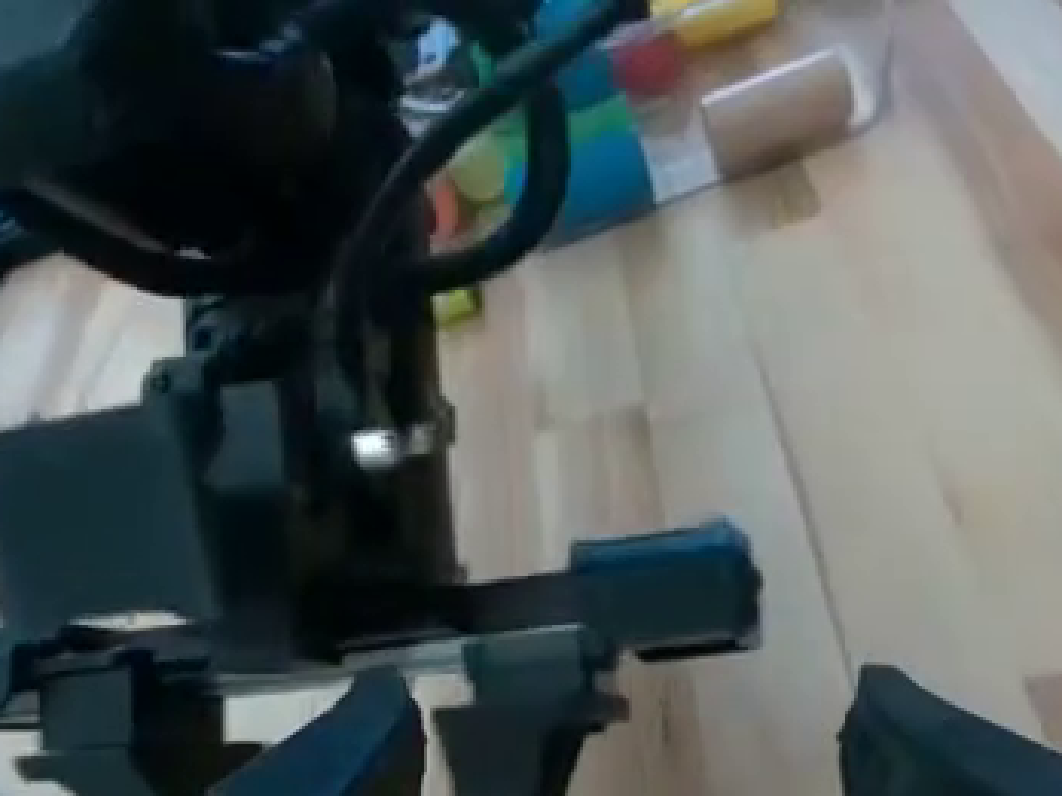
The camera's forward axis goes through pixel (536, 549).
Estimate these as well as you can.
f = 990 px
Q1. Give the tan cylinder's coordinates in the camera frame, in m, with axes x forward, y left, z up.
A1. (0.424, -0.103, 0.188)

